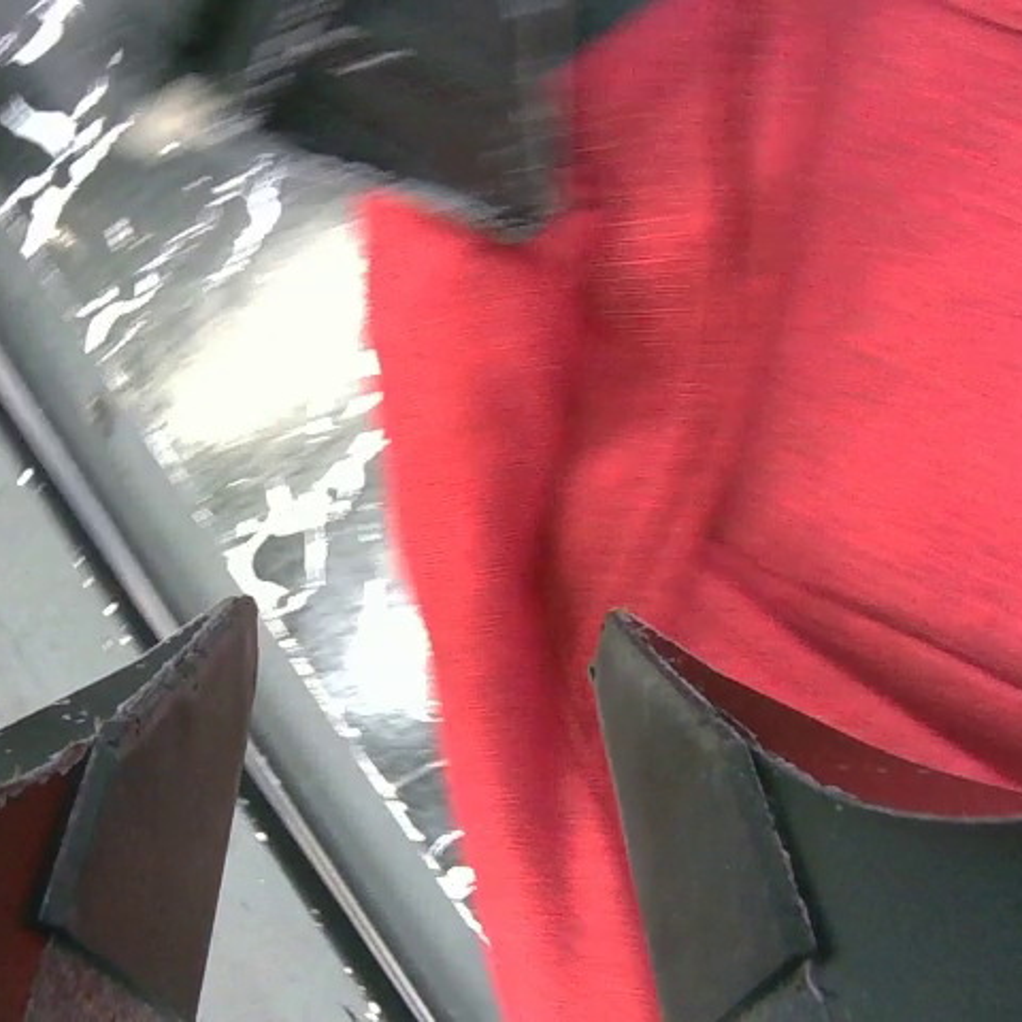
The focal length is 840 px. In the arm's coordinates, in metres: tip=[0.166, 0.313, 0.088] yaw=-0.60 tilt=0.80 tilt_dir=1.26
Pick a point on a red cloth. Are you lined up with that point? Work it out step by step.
Red cloth: at (769, 409)
Going straight down, the gripper lands at: (478, 578)
Offset right in the picture ≈ 0.065 m
Offset up in the picture ≈ 0.040 m
Picture right, in the arm's axes = (cos(yaw), sin(yaw)) = (cos(-0.60), sin(-0.60)) = (0.825, -0.565)
Picture up, in the arm's axes = (-sin(yaw), cos(yaw)) = (0.565, 0.825)
Move = offset right · picture right + offset up · picture up = 0.065 · (0.825, -0.565) + 0.040 · (0.565, 0.825) = (0.076, -0.004) m
Goal = tip + move = (0.166, 0.313) + (0.076, -0.004) = (0.242, 0.309) m
Length of the move = √(0.076² + (-0.004)²) = 0.076 m
Lined up (within 0.02 m)? 0.076 ≥ 0.02, so no
